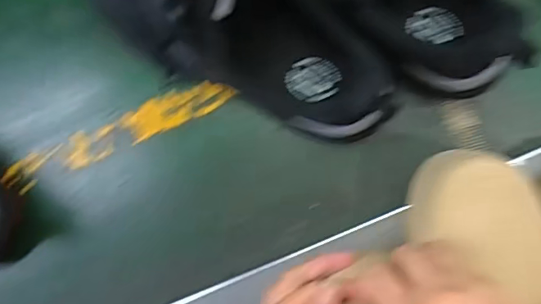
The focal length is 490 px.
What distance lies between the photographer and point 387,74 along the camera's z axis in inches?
16.55

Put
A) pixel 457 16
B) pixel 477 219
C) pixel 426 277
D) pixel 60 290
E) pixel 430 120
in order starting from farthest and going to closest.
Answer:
pixel 60 290
pixel 430 120
pixel 457 16
pixel 477 219
pixel 426 277

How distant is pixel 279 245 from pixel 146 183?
0.146 metres

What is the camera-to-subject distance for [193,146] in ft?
1.611

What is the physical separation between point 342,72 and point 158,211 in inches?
8.95

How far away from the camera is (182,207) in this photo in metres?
0.494

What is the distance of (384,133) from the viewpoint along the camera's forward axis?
460 millimetres

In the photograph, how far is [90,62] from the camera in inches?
22.95

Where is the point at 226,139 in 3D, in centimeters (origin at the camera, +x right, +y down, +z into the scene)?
(-4.3, -1.2, 48.7)

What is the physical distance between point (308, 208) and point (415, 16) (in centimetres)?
20.4

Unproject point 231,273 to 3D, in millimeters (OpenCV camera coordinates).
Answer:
(-37, 117, 482)

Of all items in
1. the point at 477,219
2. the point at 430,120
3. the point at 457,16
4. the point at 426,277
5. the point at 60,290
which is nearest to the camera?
the point at 426,277

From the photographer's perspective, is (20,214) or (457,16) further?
(20,214)

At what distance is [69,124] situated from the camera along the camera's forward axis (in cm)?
58.6

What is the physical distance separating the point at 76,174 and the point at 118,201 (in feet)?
0.155

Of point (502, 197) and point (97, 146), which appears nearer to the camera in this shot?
point (502, 197)

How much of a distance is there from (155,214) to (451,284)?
0.308m

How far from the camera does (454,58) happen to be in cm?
39.8

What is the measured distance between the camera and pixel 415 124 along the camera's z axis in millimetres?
461

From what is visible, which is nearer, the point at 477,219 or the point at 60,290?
the point at 477,219

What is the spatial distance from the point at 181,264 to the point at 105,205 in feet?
0.309

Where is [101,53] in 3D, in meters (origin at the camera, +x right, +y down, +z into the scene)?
(-0.194, -0.115, 0.578)

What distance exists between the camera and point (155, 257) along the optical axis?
0.494 metres
